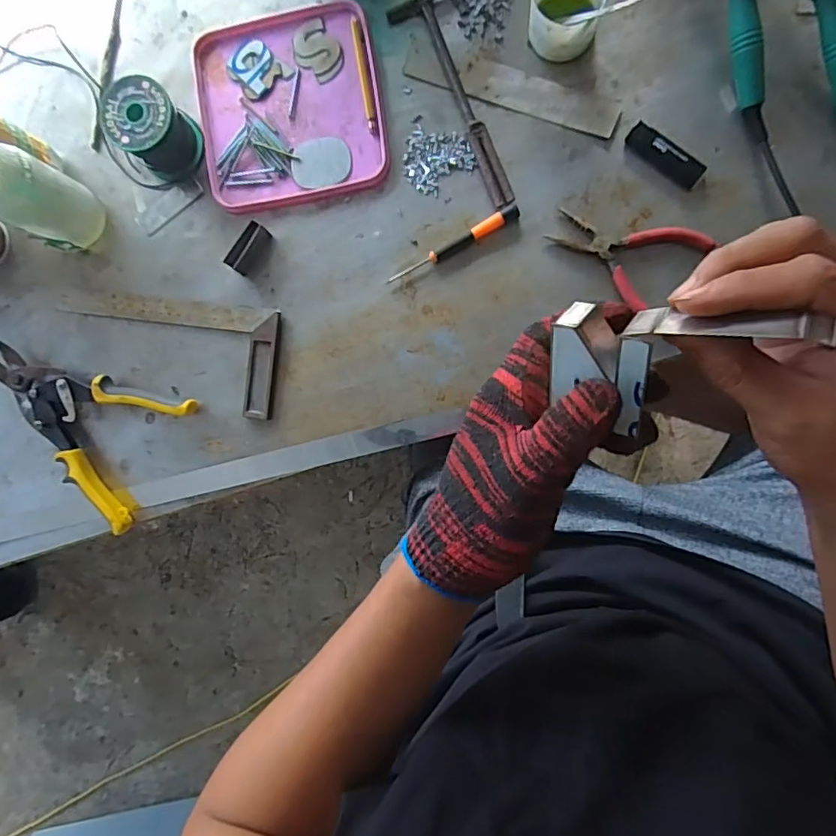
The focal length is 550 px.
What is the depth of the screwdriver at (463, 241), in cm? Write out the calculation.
Opposite edges: (386, 283), (519, 209)
Physical size across the view ≈ 14.9 cm
Apparent size = √((519 − 386)² + (283 − 209)²) = 152 px
Distance = focal length × physical size ÷ apparent size = 550 × 14.9 ÷ 152 = 53.9 cm
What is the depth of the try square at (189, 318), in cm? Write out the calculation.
Opposite edges: (59, 305), (280, 330)
Physical size across the view ≈ 23.4 cm
Apparent size = √((280 − 59)² + (330 − 305)²) = 222 px
Distance = focal length × physical size ÷ apparent size = 550 × 23.4 ÷ 222 = 58.0 cm
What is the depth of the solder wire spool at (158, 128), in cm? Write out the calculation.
Opposite edges: (109, 86), (195, 173)
Physical size across the view ≈ 12.2 cm
Apparent size = √((195 − 109)² + (173 − 86)²) = 122 px
Distance = focal length × physical size ÷ apparent size = 550 × 12.2 ÷ 122 = 55.0 cm
